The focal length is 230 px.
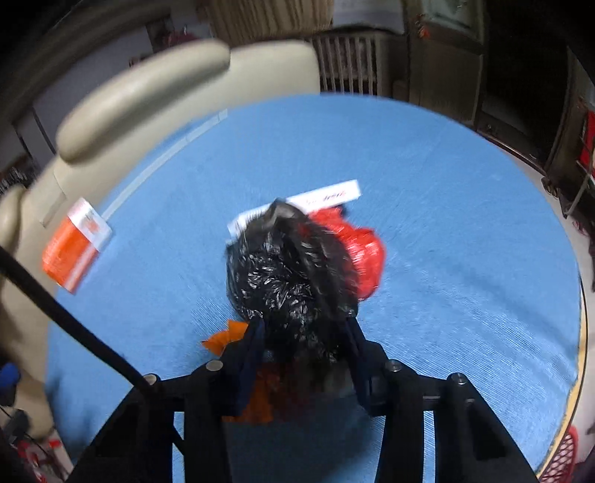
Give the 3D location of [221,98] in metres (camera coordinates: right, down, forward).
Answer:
(-0.225, -0.461, 0.494)

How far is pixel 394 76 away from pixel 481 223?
1973mm

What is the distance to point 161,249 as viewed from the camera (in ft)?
0.755

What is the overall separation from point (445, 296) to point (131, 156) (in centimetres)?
66.3

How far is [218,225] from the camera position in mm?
234

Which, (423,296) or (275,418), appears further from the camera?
(423,296)

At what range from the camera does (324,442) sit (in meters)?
0.110

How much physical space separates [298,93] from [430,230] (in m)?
0.740

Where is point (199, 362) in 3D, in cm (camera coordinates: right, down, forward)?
(-7.7, 7.7, 15.1)

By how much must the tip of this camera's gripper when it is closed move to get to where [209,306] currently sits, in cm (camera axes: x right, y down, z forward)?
(-7.7, 0.1, 4.9)

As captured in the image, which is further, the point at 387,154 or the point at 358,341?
the point at 387,154

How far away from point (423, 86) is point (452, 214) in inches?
65.82

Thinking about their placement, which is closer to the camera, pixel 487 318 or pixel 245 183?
pixel 487 318

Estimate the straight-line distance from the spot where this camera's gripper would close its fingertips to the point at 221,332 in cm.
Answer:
6.8

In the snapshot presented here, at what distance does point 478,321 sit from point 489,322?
0.011 meters

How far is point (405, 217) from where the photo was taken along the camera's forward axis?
20.0 cm

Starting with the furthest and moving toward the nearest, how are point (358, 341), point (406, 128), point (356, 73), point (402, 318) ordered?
point (356, 73)
point (406, 128)
point (402, 318)
point (358, 341)

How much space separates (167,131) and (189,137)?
94 millimetres

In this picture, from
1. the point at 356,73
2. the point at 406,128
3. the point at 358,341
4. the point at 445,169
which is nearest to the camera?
the point at 358,341

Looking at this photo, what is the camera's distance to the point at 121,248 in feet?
0.819

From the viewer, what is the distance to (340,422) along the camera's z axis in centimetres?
11.6

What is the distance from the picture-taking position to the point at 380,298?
160 mm

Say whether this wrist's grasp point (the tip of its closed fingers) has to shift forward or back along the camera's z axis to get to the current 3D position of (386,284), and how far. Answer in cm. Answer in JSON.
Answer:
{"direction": "forward", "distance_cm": 3.6}

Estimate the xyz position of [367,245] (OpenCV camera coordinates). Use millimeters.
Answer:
(42, -11, 139)

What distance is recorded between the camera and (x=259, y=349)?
10.3cm

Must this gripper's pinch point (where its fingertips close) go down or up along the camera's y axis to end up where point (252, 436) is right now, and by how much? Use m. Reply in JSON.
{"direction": "down", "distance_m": 0.079}

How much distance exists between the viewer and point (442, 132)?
0.302m
